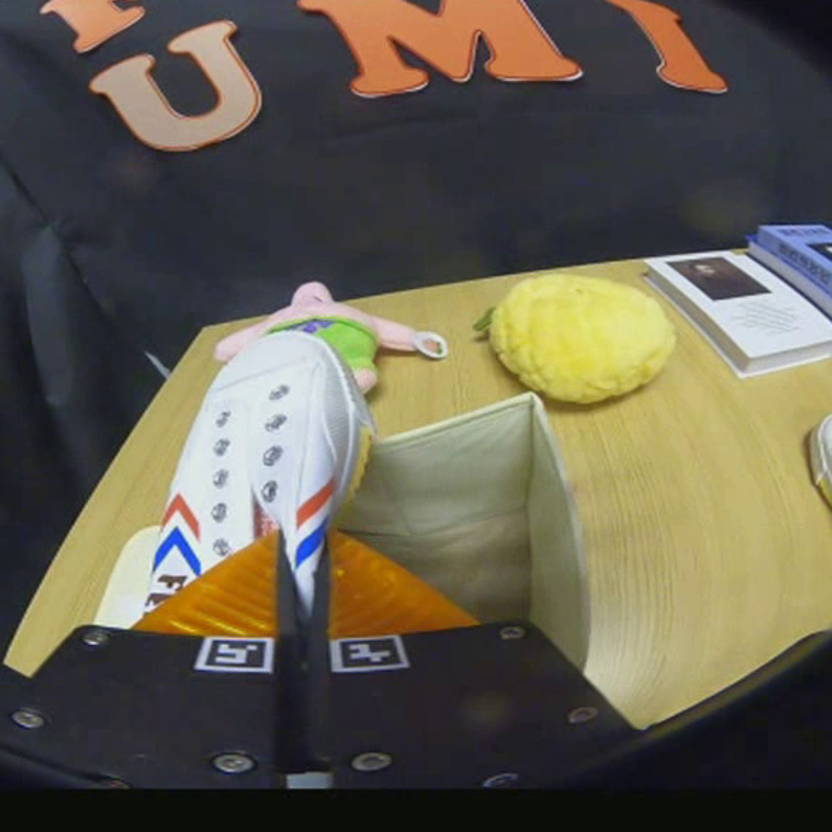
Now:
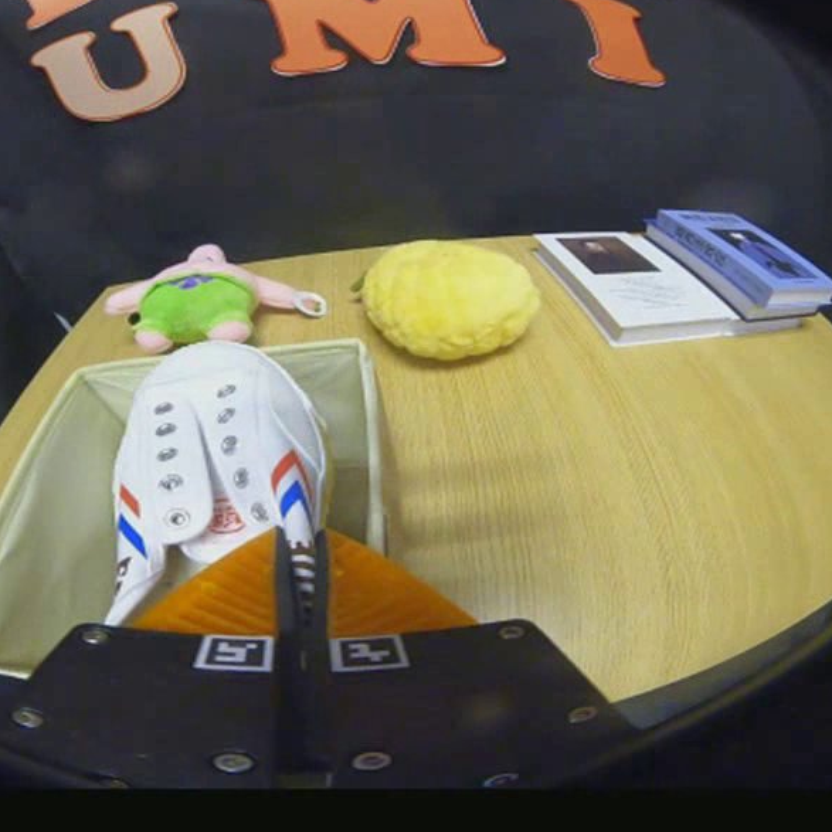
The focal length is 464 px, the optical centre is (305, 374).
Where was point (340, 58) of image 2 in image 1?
[421, 77]
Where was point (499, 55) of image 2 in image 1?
[575, 69]
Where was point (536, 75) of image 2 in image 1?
[610, 88]
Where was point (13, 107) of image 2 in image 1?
[79, 136]
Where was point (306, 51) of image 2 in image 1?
[384, 71]
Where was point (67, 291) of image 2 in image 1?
[159, 330]
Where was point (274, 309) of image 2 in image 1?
[393, 351]
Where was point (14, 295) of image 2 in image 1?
[103, 335]
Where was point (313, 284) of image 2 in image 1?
[428, 322]
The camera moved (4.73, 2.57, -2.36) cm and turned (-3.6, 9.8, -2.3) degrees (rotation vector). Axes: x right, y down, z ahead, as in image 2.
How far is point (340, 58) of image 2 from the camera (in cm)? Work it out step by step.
Same point in image 1: (421, 77)
Lens distortion: too large to triangulate
Depth ≈ 54.2 cm
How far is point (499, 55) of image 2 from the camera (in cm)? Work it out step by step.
Same point in image 1: (575, 69)
Lens distortion: too large to triangulate
Depth ≈ 49.7 cm
